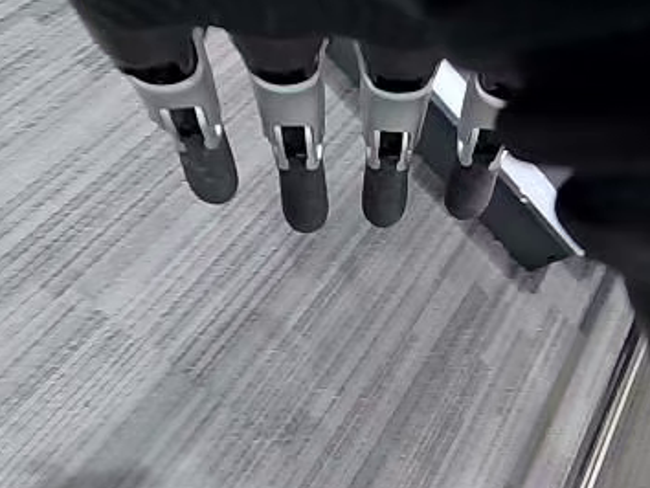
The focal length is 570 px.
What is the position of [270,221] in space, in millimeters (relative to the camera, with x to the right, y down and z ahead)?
(-59, -24, 658)

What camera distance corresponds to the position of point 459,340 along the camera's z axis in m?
0.687

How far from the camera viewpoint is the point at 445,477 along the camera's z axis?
0.622 metres

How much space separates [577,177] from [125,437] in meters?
0.551

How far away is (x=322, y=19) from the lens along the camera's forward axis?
0.082 meters

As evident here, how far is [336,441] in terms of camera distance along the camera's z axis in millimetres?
598

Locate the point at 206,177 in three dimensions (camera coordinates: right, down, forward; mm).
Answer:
(-32, -18, 165)

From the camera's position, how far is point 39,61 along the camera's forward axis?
643 millimetres

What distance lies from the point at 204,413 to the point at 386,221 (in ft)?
1.413

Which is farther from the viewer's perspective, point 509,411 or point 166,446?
point 509,411

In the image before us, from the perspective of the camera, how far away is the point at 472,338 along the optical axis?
69.5 cm

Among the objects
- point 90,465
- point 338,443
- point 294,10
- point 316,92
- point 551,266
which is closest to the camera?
point 294,10

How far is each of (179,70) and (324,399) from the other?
525 mm

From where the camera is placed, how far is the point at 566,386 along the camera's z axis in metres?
0.723

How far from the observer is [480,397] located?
0.670 metres

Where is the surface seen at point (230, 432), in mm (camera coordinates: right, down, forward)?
(-94, 189, 569)

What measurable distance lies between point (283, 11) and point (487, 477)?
66.6 centimetres

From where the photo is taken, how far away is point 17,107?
2.025 feet

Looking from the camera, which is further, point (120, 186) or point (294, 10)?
point (120, 186)

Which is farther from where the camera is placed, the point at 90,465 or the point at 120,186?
the point at 120,186

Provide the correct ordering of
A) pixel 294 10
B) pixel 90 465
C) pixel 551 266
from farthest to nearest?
pixel 551 266 → pixel 90 465 → pixel 294 10

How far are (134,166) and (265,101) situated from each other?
0.512 metres

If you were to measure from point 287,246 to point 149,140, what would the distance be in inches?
7.05
